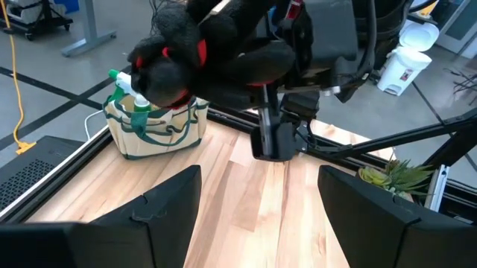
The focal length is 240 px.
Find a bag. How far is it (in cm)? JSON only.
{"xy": [159, 131], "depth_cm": 43.8}
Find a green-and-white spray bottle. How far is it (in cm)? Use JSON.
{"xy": [121, 77], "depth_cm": 40.9}
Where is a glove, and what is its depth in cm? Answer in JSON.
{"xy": [203, 59], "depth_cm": 15.9}
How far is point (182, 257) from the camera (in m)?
0.084
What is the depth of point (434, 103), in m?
3.546
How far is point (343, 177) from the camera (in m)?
0.089
